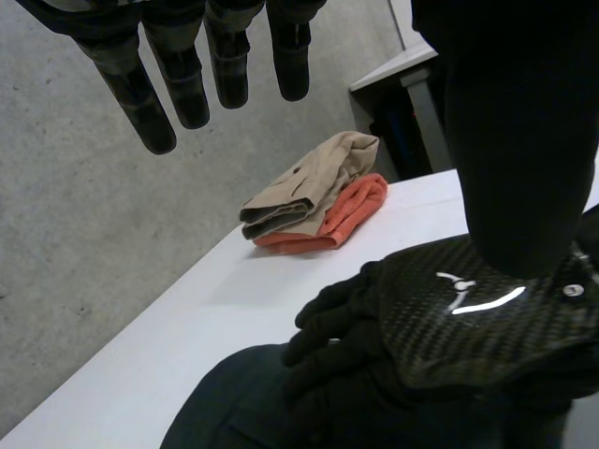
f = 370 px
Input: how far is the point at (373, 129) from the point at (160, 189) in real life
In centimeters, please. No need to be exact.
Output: Around 131 centimeters, point to point.
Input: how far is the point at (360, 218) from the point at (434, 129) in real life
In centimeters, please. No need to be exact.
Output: Around 120 centimeters, point to point.
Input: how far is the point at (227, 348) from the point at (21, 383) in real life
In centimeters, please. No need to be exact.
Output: Around 35 centimeters, point to point.
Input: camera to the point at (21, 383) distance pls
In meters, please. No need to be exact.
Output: It's about 0.56 meters away.
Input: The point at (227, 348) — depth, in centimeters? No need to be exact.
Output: Estimated at 47 centimeters.
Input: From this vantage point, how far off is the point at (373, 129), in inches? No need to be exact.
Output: I'd say 73 inches.
